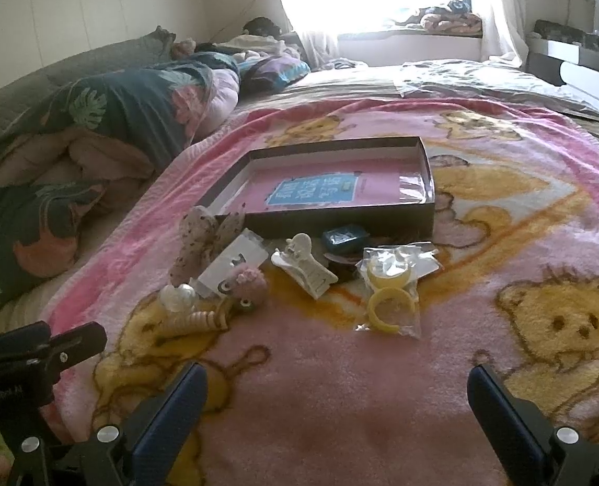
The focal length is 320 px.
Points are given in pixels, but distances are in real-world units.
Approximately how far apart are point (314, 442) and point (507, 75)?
1672 millimetres

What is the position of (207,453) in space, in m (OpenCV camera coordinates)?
(-0.074, 0.153, 0.195)

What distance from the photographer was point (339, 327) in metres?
0.246

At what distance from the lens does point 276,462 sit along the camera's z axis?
0.587ft

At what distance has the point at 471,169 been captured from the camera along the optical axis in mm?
431

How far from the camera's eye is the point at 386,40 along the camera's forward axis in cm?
240.1

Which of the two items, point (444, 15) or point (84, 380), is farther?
point (444, 15)

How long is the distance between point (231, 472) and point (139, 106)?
26.85 inches

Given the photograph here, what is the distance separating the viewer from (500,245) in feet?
0.943

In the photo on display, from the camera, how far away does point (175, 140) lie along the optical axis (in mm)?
675

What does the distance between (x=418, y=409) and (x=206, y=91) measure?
32.49 inches

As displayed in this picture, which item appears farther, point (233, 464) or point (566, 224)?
point (566, 224)

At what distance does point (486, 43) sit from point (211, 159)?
2.783m

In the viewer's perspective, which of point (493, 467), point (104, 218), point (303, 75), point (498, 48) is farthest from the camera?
point (498, 48)

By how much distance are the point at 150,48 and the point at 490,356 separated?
2.359m

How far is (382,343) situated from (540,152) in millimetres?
500

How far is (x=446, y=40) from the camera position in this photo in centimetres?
223.5

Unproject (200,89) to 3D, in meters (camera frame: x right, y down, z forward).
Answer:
(-0.260, -0.398, 0.734)

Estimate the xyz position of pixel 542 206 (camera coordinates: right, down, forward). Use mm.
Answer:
(308, -56, 325)

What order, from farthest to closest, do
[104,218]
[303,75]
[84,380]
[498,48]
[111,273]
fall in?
[498,48]
[303,75]
[104,218]
[111,273]
[84,380]

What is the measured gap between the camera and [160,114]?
63.2 cm

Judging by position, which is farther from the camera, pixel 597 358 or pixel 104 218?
pixel 104 218

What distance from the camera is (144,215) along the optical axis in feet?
1.821
